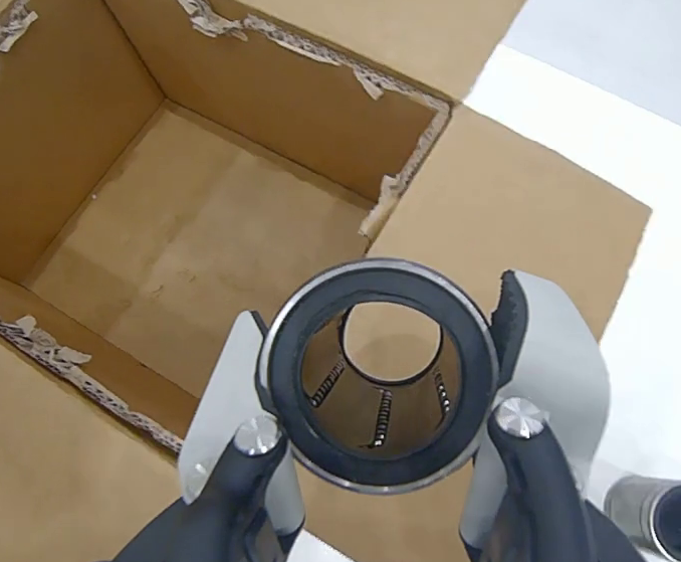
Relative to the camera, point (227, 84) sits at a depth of 394 millimetres.
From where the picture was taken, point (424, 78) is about 273 millimetres away.
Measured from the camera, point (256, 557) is 78 millimetres away.
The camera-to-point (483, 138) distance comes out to 260 millimetres.
